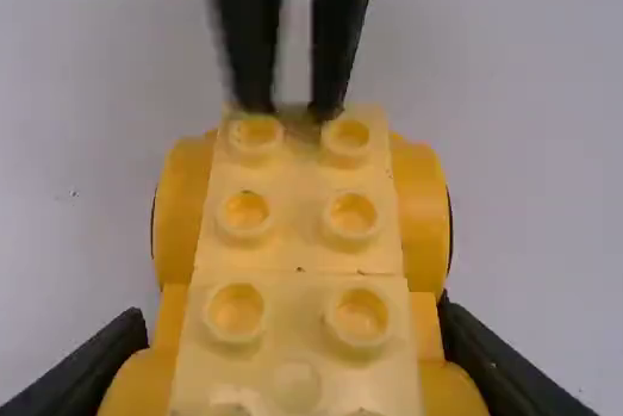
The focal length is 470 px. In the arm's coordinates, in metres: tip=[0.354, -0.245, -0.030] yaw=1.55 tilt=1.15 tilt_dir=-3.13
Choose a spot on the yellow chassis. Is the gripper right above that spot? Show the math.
Yellow chassis: pixel (297, 284)
Spot straight below the gripper: (291, 331)
Offset right in the image ≈ 0.004 m
Offset up in the image ≈ -0.006 m (measured in the arm's xy plane; from this camera angle, the point appears above the landing spot)
Image right, in the arm's axes = (cos(yaw), sin(yaw)) = (cos(1.55), sin(1.55)) = (0.021, 1.000)
Image up, in the arm's axes = (-sin(yaw), cos(yaw)) = (-1.000, 0.021)
Move = offset right × image right + offset up × image up = 0.004 × (0.021, 1.000) + (-0.006) × (-1.000, 0.021) = (0.006, 0.004) m
New position = tip + move = (0.354, -0.245) + (0.006, 0.004) = (0.360, -0.241) m
Length of the move = √(0.006² + 0.004²) = 0.007 m
Lined up (within 0.02 m)? 0.007 < 0.02, so yes
